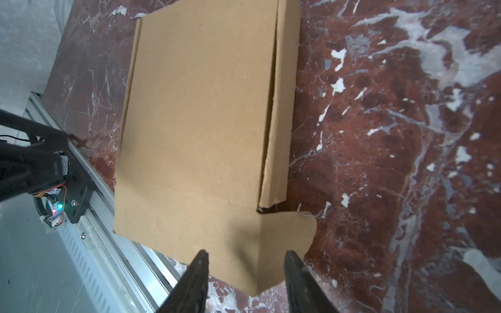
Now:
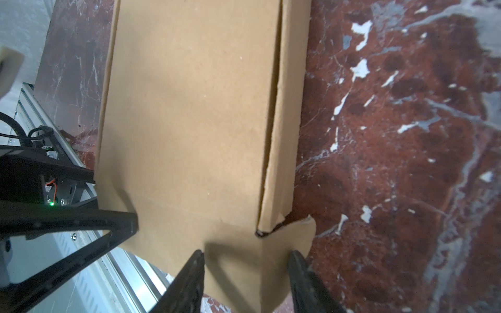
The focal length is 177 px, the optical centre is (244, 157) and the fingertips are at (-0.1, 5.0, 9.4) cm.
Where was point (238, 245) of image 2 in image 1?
[241, 222]
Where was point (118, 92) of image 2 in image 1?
[138, 100]
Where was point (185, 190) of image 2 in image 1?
[199, 181]
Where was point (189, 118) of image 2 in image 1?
[203, 123]
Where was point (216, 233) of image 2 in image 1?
[224, 214]
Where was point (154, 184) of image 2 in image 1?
[172, 177]
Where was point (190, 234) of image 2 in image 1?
[201, 218]
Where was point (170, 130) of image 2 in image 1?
[187, 133]
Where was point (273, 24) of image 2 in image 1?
[269, 52]
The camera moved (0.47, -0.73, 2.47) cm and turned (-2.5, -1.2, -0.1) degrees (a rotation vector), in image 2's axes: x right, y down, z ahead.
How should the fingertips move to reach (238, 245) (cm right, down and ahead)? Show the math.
Same point in image 1: (241, 222)
Lens distortion: small
Corrected for the turn = (241, 222) rotated by (2.5, 1.2, 0.1) degrees = (245, 213)
Parallax in y = 213 - 245 = -32 px
Pixels from centre = 213 - 157 = 56 px
Depth = (focal length * move down - pixels from centre * move ahead) / parallax = (177 * (-0.73) - 56 * 2.47) / (-32) = (-129.21 - 138.32) / (-32) = -267.53 / (-32) = 8.4 cm
Right of the camera: about -0.3 cm
Down from the camera: about 3.9 cm
Offset = (right, down, depth) - fingertips = (-0.3, 3.9, 8.4) - (-0.1, 5.0, 9.4) = (-0.2, -1.1, -1.0) cm
Between the fingers? maybe
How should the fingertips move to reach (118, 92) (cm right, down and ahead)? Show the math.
Same point in image 1: (138, 100)
Lens distortion: small
Corrected for the turn = (138, 100) rotated by (2.5, 1.2, 0.1) degrees = (142, 92)
Parallax in x = 142 - 118 = 24 px
Pixels from centre = 142 - 244 = -102 px
Depth = (focal length * move right - pixels from centre * move ahead) / parallax = (177 * 0.47 - (-102) * 2.47) / 24 = (83.19 - (-251.94)) / 24 = 335.13 / 24 = 14.0 cm
Right of the camera: about -10.0 cm
Down from the camera: about -4.9 cm
Offset = (right, down, depth) - fingertips = (-10.0, -4.9, 14.0) - (-0.1, 5.0, 9.4) = (-9.9, -9.9, 4.6) cm
Between the fingers? no
